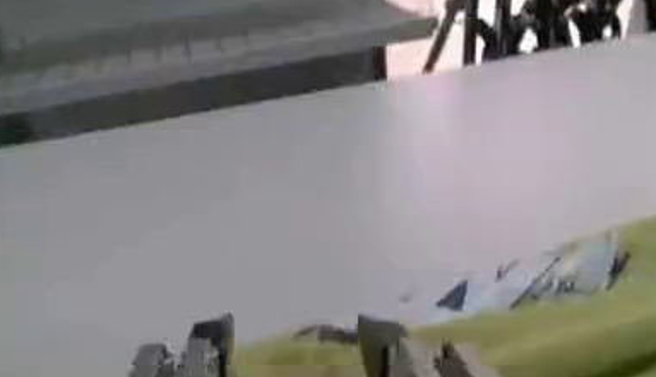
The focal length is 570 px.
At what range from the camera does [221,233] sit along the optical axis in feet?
1.25

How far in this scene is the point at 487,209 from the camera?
0.39 m

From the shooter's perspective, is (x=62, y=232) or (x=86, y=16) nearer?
(x=62, y=232)

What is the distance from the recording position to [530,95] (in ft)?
1.86

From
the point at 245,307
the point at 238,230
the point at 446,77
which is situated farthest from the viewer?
the point at 446,77

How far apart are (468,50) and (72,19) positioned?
87.2cm

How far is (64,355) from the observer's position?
0.927 ft

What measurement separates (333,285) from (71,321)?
151 mm

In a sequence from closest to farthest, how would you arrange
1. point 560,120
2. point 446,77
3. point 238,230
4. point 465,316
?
point 465,316, point 238,230, point 560,120, point 446,77

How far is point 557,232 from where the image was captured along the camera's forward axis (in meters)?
0.36

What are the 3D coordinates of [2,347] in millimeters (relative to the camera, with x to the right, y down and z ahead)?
(-178, 87, 290)

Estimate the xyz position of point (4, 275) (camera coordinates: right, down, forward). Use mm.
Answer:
(-213, 57, 349)

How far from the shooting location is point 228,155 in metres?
0.49

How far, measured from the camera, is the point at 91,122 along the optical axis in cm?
132.2

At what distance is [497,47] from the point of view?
51.53 inches

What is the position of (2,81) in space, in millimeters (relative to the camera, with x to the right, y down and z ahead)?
(-624, -206, 1019)

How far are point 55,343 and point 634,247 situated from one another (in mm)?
318

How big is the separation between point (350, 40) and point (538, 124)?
25.73 inches

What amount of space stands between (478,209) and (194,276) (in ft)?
0.63

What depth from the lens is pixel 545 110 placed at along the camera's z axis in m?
0.53

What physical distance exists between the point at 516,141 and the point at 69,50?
3.316 ft

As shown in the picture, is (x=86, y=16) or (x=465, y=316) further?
(x=86, y=16)

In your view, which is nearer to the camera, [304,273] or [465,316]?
[465,316]
